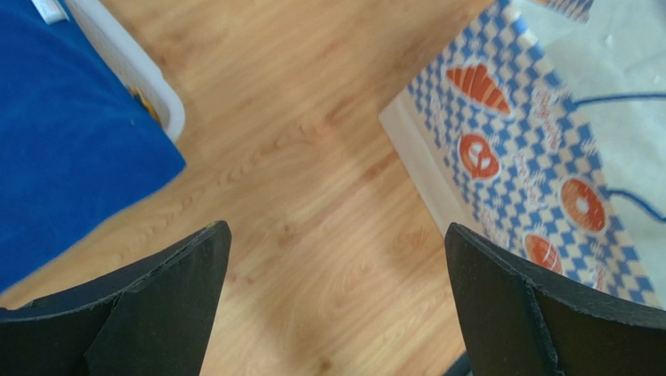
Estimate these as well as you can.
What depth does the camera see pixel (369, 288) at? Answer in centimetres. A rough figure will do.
51 centimetres.
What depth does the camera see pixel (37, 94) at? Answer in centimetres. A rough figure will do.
35 centimetres.
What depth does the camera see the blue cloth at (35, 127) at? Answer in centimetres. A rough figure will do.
34 centimetres.
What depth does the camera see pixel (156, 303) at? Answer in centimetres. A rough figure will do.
9 centimetres.
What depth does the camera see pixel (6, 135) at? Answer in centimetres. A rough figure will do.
34 centimetres.
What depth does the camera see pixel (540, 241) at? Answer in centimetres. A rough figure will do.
36 centimetres.
